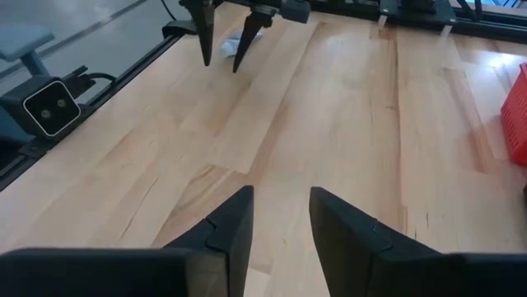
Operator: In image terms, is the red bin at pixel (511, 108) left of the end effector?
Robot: no
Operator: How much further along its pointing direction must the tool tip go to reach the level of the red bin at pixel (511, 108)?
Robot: about 19.5 centimeters
